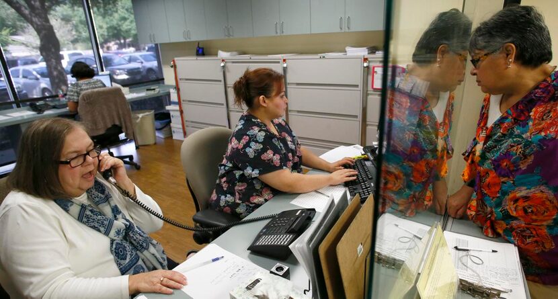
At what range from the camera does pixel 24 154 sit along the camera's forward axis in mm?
1052

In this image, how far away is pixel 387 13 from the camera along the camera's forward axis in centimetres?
30

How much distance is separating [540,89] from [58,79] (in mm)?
5507

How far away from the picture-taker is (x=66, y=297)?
0.97 metres

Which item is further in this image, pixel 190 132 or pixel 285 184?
pixel 190 132

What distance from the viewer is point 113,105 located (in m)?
3.69

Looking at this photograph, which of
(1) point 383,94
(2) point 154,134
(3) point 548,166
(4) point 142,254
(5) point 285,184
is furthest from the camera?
(2) point 154,134

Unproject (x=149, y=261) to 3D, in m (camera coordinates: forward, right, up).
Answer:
(1.30, -0.54, -0.46)

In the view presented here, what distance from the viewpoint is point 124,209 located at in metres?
1.39

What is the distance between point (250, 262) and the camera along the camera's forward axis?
110 centimetres

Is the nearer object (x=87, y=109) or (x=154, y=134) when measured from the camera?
(x=87, y=109)

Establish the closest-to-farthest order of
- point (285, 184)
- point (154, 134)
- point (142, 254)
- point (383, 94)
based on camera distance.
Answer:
point (383, 94), point (142, 254), point (285, 184), point (154, 134)

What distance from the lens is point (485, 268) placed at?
0.98m

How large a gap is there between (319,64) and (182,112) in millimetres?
2519

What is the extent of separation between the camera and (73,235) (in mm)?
1071

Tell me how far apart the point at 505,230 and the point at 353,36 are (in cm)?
308

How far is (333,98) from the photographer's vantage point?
355cm

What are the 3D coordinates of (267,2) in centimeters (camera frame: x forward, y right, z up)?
(375, -13, 176)

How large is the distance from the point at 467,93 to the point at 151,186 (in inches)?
125

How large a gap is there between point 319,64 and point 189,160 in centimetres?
231

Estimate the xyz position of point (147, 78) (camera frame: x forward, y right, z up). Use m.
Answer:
(5.71, -2.39, 1.30)

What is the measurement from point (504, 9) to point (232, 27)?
3.58m
